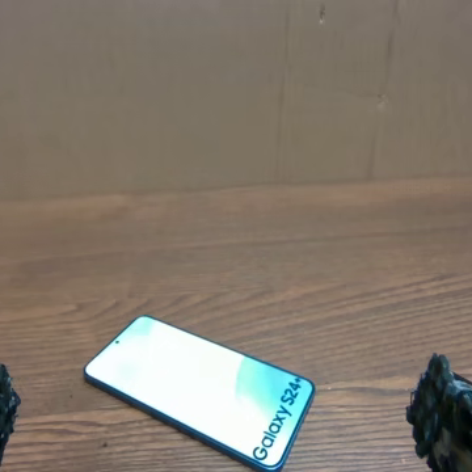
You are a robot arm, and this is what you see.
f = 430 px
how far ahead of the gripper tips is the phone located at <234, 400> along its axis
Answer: 139 millimetres
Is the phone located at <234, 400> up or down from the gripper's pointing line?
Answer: down
